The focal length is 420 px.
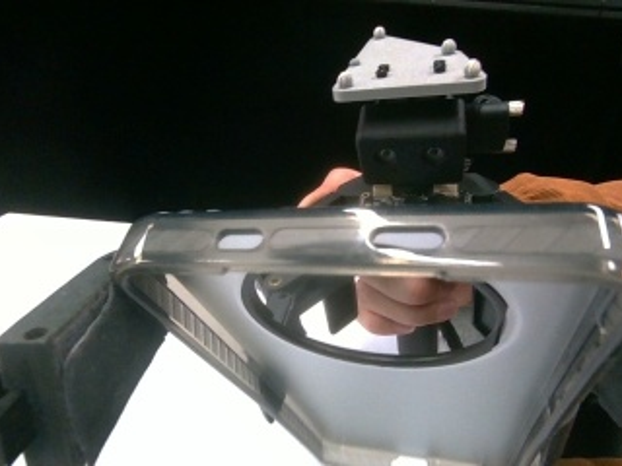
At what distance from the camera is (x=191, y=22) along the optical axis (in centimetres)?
105.4

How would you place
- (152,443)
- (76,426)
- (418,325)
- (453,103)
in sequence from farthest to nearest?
1. (152,443)
2. (418,325)
3. (453,103)
4. (76,426)

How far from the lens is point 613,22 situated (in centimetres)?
89.3

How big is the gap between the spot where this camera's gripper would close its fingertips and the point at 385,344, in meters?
0.231

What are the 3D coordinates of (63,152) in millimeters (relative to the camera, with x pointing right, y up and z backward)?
(-732, 238, -1239)

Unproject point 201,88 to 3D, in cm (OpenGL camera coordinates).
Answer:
(-29.0, 38.3, -111.2)

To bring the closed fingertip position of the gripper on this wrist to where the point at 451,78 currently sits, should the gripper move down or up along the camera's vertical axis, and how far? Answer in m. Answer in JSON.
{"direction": "up", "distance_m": 0.064}

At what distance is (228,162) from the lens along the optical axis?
1182 mm

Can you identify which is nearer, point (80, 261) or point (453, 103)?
point (453, 103)

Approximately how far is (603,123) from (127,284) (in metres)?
1.199

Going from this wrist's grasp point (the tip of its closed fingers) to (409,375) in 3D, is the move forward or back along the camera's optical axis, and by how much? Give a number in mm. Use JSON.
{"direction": "back", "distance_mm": 27}

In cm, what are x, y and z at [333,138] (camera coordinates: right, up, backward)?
(5.9, 24.8, -110.9)

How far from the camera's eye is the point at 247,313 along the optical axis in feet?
0.271

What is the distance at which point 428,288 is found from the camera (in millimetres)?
191

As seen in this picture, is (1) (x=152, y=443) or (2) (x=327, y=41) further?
(2) (x=327, y=41)

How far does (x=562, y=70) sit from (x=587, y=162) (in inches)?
9.48

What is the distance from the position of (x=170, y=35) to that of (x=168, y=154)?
0.311 meters

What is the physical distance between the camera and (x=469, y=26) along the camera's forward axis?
932mm

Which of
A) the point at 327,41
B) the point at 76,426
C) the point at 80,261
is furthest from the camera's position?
the point at 327,41

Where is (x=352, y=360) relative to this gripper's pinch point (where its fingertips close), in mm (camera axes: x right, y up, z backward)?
(-1, -19, 25)

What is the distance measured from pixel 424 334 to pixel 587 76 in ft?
3.275

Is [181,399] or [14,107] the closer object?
[181,399]

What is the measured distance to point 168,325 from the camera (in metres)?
0.080

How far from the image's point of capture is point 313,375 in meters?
0.094

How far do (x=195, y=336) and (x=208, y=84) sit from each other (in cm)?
113.0

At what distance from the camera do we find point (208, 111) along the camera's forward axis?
3.719 feet

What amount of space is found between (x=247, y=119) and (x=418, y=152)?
101.5 centimetres
